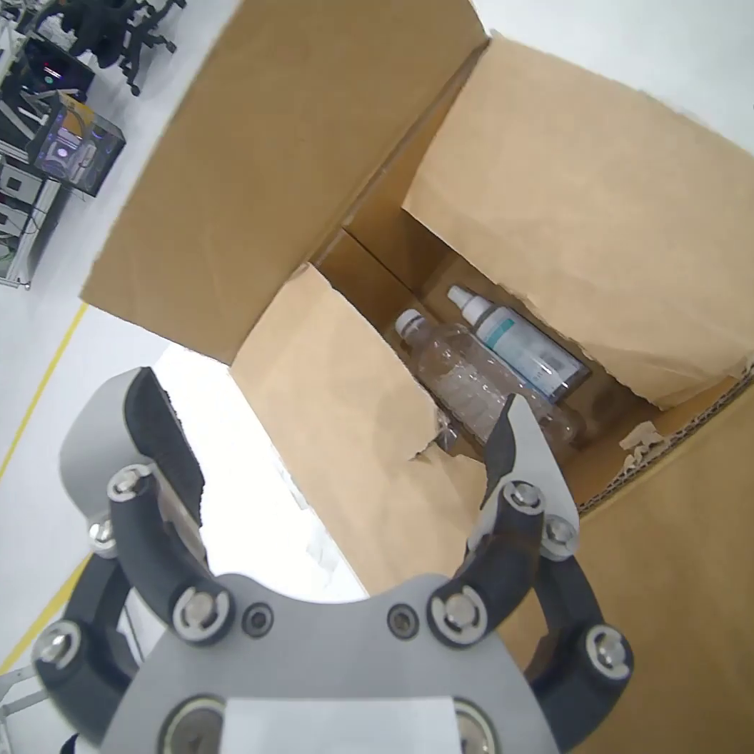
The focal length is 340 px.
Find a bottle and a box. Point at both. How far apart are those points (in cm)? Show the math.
Bottle: at (525, 346), depth ≈ 29.9 cm
Box: at (283, 168), depth ≈ 24.5 cm
Offset across the image ≈ 24.0 cm
Depth offset = 29.9 - 24.5 = 5.4 cm
Straight-line distance = √(offset across the image² + depth offset²) = √(24.0² + 5.4²) = 24.6 cm
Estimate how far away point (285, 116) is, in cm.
22.4
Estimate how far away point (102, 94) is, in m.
2.55
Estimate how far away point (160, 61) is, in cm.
211.9
